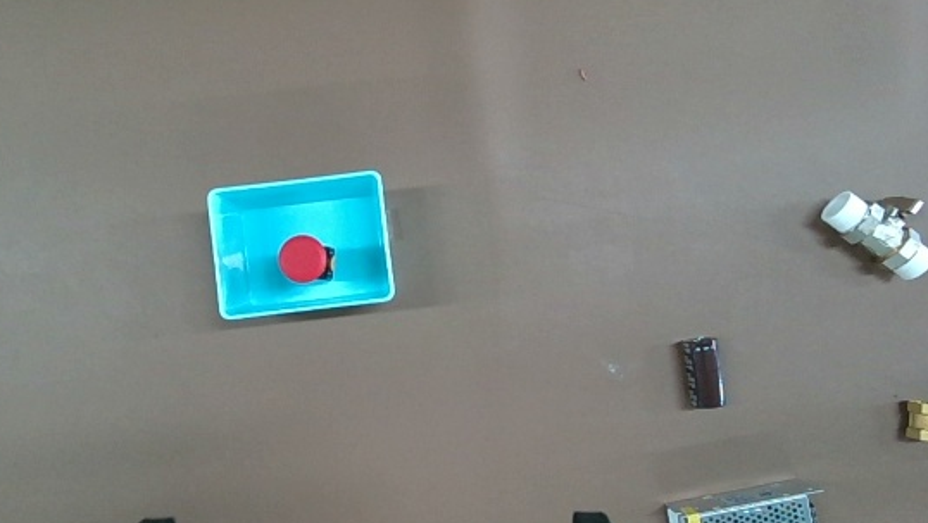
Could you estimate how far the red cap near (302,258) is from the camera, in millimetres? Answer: Roughly 541 millimetres
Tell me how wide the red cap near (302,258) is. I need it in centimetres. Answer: Roughly 4.0 centimetres
